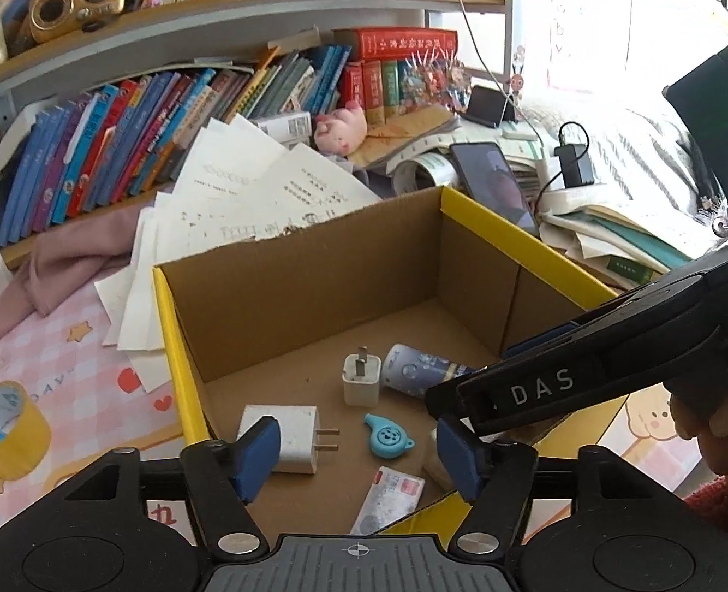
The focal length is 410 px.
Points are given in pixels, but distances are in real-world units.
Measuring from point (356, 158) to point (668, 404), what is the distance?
54.6 centimetres

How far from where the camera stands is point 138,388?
31.7 centimetres

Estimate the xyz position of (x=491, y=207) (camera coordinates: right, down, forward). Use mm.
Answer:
(160, -112, 488)

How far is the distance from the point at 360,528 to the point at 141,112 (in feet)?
2.051

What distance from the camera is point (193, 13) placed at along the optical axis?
1.533ft

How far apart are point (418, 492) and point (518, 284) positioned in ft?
0.536

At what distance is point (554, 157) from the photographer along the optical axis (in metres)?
0.519

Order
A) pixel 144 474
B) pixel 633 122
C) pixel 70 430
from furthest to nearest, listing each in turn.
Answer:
pixel 633 122 > pixel 70 430 > pixel 144 474

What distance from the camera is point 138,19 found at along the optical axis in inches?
15.38

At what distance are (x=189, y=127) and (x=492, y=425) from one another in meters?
0.634

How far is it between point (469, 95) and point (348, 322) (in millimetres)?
548

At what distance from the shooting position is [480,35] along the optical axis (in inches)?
31.83

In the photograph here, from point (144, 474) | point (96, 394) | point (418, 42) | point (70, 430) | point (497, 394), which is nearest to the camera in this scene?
point (144, 474)

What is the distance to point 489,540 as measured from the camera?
5.8 cm

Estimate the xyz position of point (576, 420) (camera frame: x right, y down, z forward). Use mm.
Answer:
(94, 53, 157)

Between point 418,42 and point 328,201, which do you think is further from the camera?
point 418,42

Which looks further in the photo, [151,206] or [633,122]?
[633,122]

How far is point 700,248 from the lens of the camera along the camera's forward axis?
0.368 metres

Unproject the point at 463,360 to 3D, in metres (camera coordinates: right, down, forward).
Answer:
(0.084, 0.054, 0.334)

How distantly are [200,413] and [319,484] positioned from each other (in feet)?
0.357

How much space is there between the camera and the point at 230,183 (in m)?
0.534

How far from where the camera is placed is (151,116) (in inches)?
20.74

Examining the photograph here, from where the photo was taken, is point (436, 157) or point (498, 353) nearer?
point (498, 353)
